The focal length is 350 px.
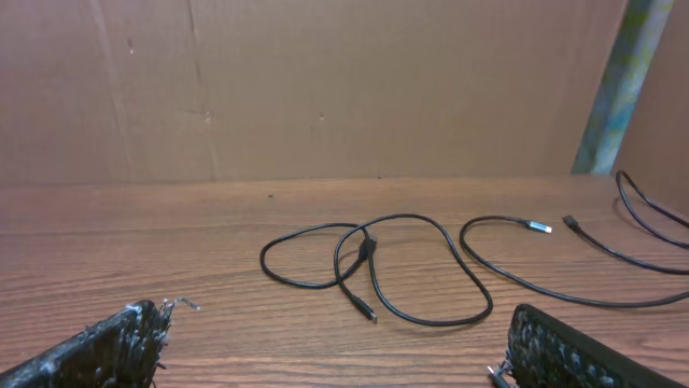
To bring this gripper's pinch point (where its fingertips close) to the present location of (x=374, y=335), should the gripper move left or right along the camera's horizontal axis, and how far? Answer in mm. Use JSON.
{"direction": "right", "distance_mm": 30}

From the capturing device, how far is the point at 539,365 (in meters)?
0.082

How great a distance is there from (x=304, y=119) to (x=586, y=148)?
517 millimetres

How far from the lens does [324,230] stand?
0.481 metres

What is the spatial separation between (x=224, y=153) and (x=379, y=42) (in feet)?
1.046

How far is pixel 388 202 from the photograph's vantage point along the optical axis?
0.553 meters

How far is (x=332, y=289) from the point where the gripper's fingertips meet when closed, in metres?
0.286

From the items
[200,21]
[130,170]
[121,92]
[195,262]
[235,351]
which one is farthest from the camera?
[130,170]

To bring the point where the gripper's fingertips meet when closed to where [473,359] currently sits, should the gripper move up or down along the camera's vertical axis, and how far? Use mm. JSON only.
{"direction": "down", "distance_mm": 106}

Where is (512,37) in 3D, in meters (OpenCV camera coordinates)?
(0.273, -0.247, 0.551)

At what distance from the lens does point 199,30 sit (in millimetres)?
528

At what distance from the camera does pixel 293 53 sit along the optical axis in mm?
548

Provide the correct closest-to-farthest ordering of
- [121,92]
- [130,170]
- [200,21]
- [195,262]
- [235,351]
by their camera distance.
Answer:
[235,351]
[195,262]
[200,21]
[121,92]
[130,170]

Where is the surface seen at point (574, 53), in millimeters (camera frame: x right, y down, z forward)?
(381, -227, 565)

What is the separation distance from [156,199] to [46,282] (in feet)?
0.664

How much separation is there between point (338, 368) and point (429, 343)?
0.276 feet

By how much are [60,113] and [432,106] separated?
617 mm

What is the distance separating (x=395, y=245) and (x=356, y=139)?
9.12 inches

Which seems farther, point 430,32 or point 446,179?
point 446,179

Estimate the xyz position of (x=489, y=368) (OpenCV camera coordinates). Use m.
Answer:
(0.122, 0.144, 0.285)

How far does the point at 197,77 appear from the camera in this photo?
556 mm

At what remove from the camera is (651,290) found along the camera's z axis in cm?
37.1

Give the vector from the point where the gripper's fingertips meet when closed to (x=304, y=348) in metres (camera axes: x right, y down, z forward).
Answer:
(-0.032, 0.101, 0.209)

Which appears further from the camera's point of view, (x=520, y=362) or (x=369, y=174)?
(x=369, y=174)

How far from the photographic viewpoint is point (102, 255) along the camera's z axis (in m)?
0.425

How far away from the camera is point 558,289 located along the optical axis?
372mm

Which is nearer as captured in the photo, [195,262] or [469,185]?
[195,262]
